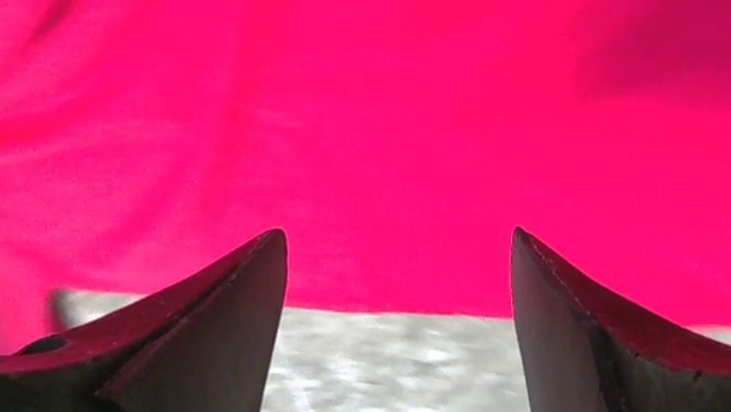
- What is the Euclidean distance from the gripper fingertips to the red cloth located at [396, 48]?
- 71 millimeters
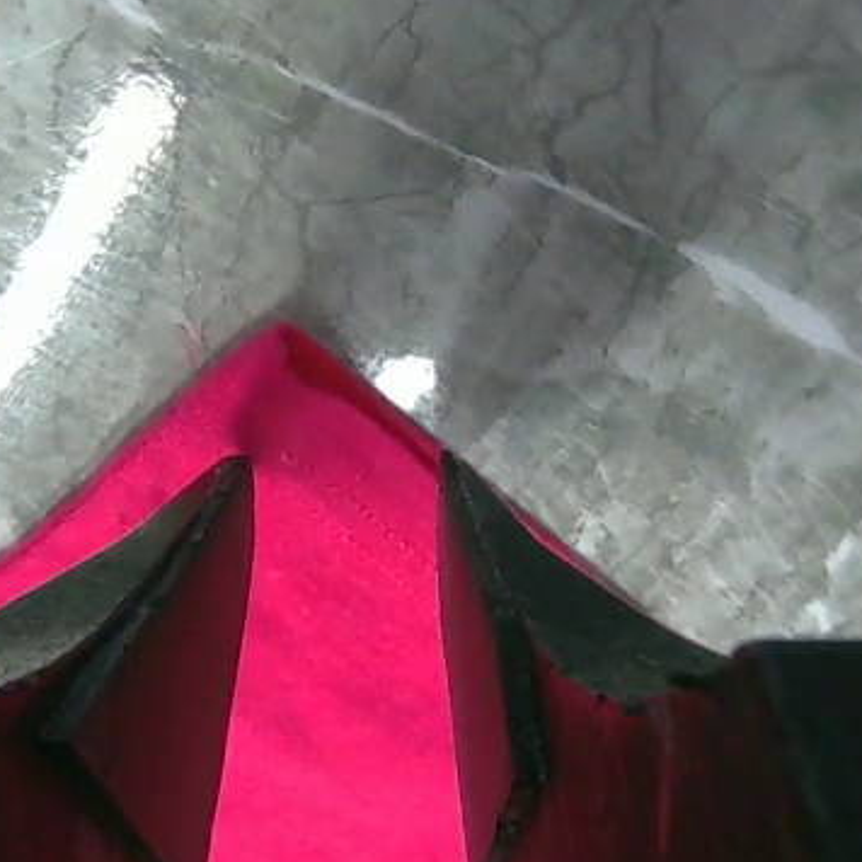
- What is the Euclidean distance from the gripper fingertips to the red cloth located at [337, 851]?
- 111 millimeters
